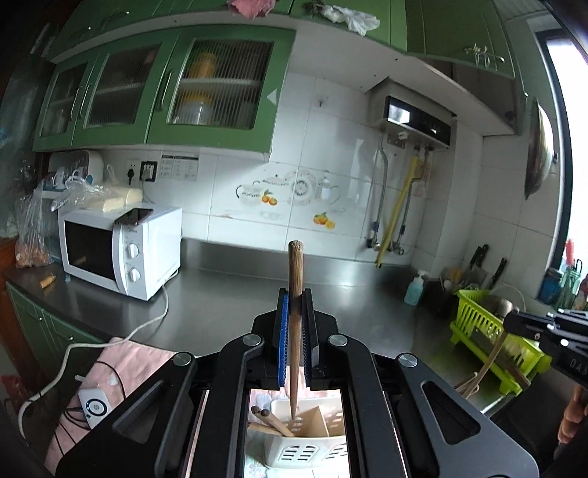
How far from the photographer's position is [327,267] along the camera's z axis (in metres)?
0.991

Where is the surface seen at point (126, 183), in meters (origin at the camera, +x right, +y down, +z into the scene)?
(-0.743, -0.239, 0.768)

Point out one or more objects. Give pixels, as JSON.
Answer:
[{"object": "white holder", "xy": [298, 447]}]

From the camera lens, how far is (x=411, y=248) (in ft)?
3.391

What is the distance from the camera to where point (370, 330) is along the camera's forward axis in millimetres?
679

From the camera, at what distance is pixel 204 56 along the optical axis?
48.9cm

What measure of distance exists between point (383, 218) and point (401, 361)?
99.7cm

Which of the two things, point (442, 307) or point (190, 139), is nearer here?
point (190, 139)

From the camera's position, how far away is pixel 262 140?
1.786ft

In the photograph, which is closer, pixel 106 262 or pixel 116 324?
pixel 116 324

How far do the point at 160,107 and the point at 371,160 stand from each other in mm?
837

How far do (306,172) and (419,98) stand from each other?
1.899 ft

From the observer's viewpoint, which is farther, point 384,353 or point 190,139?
point 384,353

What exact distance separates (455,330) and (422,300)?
0.312 m

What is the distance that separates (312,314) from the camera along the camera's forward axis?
9.6cm

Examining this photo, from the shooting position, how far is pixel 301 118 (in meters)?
0.837

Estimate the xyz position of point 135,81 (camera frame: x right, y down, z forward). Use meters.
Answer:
(-0.516, -0.500, 0.449)

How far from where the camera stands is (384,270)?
103.7 cm
